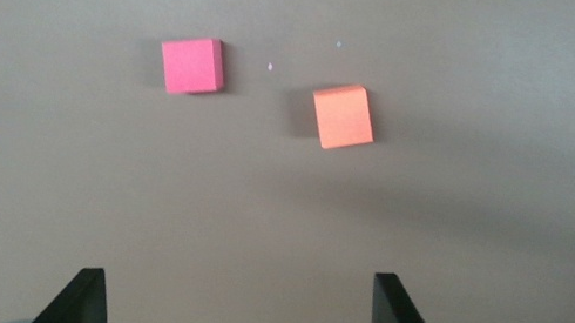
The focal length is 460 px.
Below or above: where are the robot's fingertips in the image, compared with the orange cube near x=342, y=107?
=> Below.
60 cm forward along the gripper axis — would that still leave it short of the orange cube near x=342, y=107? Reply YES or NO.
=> NO.
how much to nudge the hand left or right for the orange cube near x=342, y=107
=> 3.7 in right.
